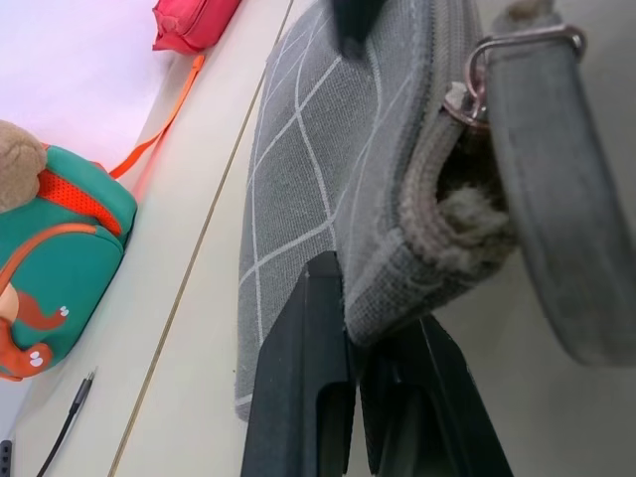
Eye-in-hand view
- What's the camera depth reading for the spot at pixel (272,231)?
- 126 mm
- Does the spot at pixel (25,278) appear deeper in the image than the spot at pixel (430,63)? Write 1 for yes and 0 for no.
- 1
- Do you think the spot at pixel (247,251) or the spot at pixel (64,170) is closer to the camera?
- the spot at pixel (247,251)
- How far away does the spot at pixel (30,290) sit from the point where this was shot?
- 372 mm
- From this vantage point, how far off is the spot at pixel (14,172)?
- 334 mm
